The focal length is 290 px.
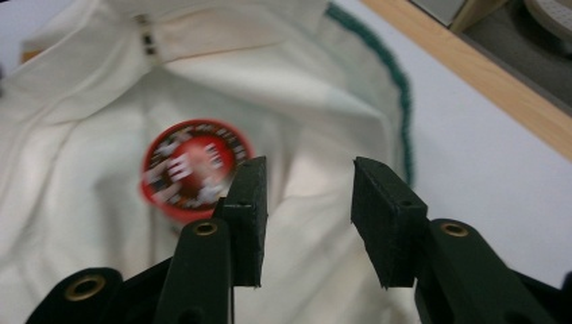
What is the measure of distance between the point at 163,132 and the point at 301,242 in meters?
0.122

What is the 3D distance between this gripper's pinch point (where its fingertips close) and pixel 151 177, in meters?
0.095

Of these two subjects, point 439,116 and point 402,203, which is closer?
point 402,203

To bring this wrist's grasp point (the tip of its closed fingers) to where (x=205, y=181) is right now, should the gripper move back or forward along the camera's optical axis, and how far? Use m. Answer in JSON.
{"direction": "forward", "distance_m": 0.048}

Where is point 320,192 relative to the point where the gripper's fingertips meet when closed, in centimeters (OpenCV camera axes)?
(2.0, 1.6, 12.7)

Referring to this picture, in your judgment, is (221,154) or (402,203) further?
(221,154)

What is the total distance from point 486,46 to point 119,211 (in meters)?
1.610

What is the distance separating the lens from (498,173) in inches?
10.83

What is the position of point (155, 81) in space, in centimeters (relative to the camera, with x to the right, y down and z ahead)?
(-11.9, -7.5, 27.0)

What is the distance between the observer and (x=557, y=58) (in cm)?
131.5

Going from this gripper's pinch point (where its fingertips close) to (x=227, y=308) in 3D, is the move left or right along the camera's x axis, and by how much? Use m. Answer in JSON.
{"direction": "left", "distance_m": 0.019}

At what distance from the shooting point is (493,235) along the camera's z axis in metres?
0.245

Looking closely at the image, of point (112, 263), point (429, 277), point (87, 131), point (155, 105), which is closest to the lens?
point (429, 277)

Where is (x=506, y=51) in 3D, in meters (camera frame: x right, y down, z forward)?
(1.000, -0.499, 1.308)

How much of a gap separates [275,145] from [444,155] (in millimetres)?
162

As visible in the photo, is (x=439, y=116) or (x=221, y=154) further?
(x=439, y=116)

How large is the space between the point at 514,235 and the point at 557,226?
0.148 feet

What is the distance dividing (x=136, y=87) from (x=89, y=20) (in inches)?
2.64

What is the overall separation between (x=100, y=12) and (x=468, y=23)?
1573mm

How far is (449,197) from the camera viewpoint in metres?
0.257

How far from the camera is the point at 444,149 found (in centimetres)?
28.2

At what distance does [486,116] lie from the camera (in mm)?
307

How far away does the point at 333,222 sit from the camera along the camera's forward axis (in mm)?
228

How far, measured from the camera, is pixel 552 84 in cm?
122.9

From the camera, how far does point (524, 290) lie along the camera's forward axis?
5.0cm

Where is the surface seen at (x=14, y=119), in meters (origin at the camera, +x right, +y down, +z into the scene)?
(-0.184, -0.029, 0.198)

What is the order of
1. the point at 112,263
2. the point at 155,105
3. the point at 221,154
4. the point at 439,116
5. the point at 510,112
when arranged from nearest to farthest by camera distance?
the point at 221,154 < the point at 112,263 < the point at 155,105 < the point at 439,116 < the point at 510,112
